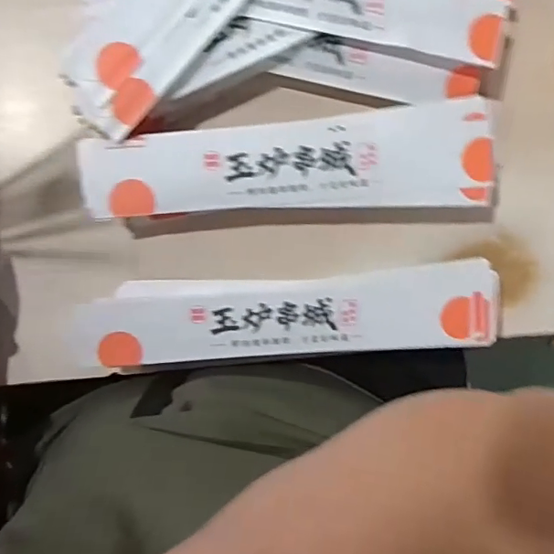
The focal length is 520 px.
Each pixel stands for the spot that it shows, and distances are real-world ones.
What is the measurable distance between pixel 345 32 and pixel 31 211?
0.263 meters

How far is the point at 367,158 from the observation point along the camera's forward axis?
0.366m

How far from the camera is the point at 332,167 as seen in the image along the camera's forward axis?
0.366 m

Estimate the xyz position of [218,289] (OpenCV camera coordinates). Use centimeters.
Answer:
(-4.1, 0.9, 36.8)

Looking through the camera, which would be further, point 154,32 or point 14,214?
point 14,214

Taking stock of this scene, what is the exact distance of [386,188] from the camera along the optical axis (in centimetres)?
36.9

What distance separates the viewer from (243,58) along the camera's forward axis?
37.1 centimetres

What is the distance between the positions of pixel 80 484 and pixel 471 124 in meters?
0.359

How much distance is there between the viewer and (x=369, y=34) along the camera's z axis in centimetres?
36.8

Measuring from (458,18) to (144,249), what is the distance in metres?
0.285

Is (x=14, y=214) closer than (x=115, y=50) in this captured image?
No

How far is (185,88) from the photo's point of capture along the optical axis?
36.6cm

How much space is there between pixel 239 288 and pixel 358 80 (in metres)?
0.173

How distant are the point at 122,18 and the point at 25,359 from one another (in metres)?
0.257

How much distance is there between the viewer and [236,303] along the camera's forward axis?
1.205ft

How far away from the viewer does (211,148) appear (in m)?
0.363

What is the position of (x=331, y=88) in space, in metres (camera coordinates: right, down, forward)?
(0.040, -0.137, 0.388)

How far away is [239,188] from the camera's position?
0.367 m

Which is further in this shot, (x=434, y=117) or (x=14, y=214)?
(x=14, y=214)

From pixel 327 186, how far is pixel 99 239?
0.602 feet

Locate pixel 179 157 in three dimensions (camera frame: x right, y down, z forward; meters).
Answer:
(-0.067, -0.081, 0.364)
